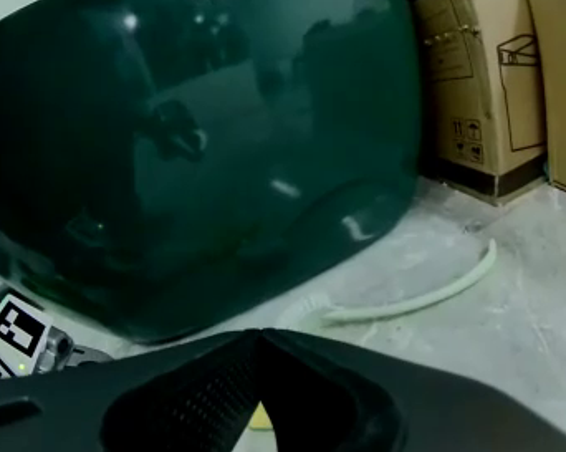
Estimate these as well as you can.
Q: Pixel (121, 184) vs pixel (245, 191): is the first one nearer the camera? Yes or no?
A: Yes.
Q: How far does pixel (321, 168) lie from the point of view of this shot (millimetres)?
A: 379
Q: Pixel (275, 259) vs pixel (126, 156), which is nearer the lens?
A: pixel (126, 156)
